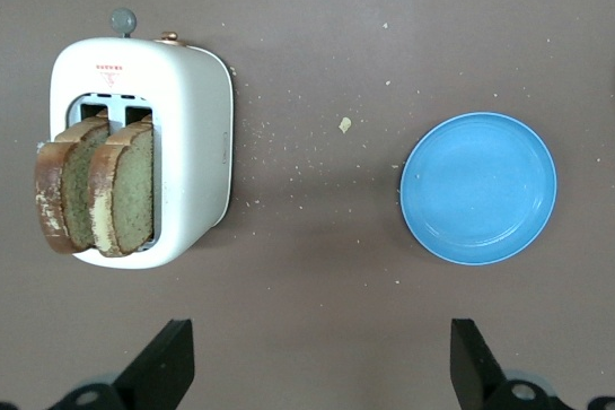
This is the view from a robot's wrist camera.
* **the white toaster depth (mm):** 421
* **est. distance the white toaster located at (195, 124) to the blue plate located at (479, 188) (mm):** 356
